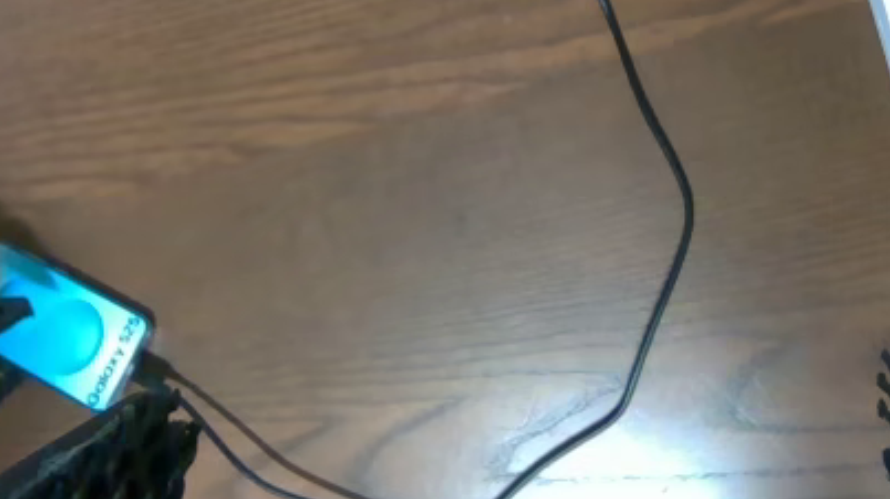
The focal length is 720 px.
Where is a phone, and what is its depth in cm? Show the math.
Location: (76, 345)
Edge pixels: (27, 372), (79, 275)
Span in pixels = sqrt((79 - 27)**2 + (372 - 275)**2) = 110 px
Actual span ~ 7.9 cm
Distance from the camera = focal length * actual span / span in pixels = 720 * 7.9 / 110 = 51.7 cm
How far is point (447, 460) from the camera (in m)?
0.448
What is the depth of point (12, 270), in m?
0.511
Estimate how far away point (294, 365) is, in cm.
47.4
